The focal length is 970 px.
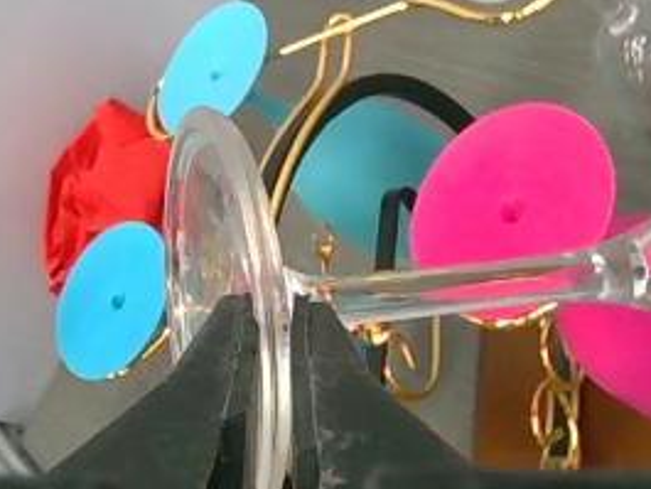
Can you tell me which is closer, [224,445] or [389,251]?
[224,445]

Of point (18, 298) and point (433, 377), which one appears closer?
point (433, 377)

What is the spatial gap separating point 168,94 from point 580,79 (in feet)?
0.968

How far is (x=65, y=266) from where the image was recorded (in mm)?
889

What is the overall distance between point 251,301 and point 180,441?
0.169ft

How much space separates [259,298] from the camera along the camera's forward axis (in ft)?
0.462

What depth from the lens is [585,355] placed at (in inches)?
15.05

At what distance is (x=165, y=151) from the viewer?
2.763ft

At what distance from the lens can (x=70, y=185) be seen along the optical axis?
895 millimetres

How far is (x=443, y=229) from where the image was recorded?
0.333m

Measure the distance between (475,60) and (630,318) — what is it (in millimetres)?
387

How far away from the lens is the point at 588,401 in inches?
21.89

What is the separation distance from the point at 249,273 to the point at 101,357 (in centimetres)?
30.0

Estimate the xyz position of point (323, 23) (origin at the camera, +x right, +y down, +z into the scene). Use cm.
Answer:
(-0.2, -19.4, 83.9)

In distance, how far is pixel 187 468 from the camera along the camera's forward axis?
0.082m

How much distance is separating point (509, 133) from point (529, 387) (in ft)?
0.944

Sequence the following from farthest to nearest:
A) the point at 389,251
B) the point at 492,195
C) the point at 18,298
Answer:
the point at 18,298 > the point at 389,251 > the point at 492,195

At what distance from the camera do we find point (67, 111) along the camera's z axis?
3.054 feet

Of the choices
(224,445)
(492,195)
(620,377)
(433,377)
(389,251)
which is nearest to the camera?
(224,445)

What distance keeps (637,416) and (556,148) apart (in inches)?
10.59

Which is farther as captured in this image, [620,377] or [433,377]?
[433,377]

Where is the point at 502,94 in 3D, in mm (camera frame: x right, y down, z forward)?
(125, -107, 685)

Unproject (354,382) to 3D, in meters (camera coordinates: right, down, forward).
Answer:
(0.003, 0.015, 0.106)
